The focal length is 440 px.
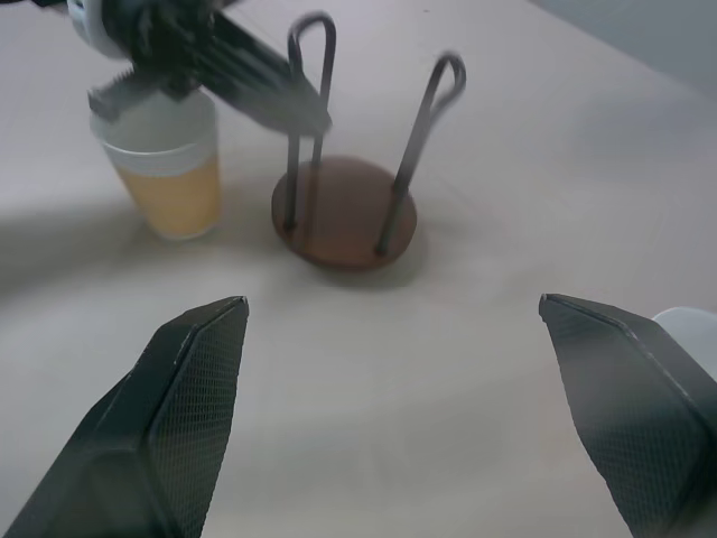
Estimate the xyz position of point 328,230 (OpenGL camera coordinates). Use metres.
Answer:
(-0.018, 0.028, -0.321)

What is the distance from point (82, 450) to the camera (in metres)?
0.06

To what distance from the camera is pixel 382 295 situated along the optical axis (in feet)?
1.00

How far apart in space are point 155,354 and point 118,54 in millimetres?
221

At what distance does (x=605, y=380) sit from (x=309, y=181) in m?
0.29

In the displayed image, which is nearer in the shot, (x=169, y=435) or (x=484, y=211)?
(x=169, y=435)

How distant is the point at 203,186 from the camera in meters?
0.29

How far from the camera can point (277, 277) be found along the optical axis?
0.30 meters

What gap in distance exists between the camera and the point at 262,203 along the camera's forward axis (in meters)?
0.34

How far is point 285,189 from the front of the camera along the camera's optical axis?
0.34 m

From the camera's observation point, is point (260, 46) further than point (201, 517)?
Yes

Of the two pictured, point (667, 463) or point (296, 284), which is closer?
point (667, 463)

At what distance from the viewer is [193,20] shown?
20.6cm

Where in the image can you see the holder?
(345, 214)

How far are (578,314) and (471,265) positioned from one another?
0.24 m

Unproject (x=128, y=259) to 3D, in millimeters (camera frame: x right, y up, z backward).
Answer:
(-153, 6, -299)

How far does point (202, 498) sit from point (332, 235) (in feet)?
0.83

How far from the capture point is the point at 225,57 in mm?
211
